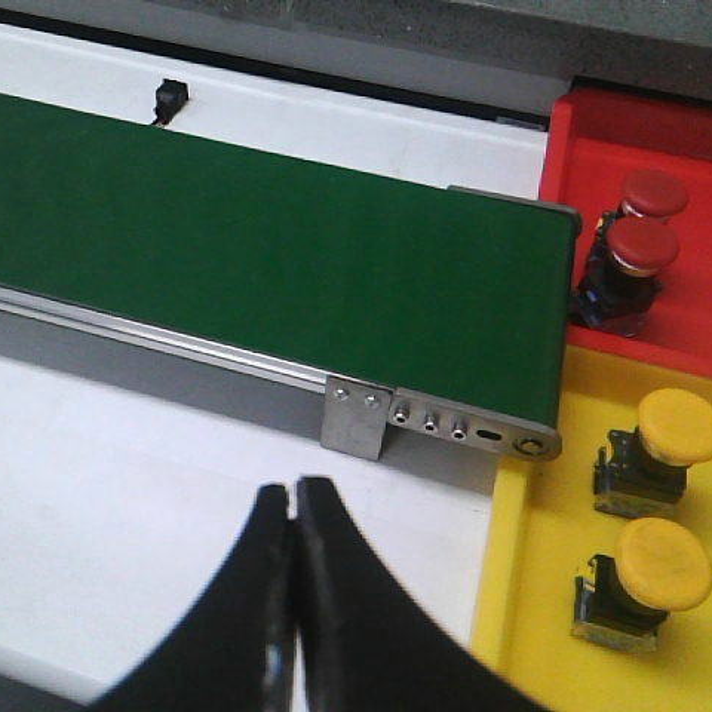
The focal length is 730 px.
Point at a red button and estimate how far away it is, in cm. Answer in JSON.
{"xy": [654, 193], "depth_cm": 42.3}
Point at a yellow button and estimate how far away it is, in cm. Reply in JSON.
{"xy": [665, 567], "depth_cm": 29.1}
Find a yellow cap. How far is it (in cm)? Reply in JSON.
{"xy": [681, 429], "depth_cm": 32.9}
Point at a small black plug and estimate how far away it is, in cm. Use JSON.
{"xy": [172, 92], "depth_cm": 60.0}
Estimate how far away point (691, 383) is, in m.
0.405
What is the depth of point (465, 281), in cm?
39.3
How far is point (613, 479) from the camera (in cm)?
36.3
